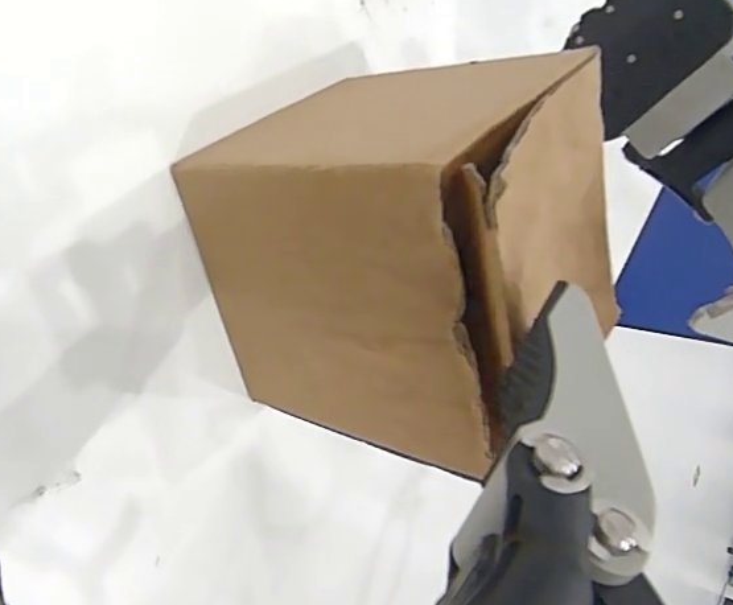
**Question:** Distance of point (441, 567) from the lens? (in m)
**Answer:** The depth is 0.332 m.

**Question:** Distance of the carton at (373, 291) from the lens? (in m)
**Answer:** The depth is 0.145 m.

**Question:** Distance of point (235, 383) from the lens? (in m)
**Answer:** The depth is 0.197 m.

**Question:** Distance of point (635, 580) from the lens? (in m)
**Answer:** The depth is 0.093 m.

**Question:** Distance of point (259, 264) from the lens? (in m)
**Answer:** The depth is 0.163 m.

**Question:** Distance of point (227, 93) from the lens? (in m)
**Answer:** The depth is 0.175 m.

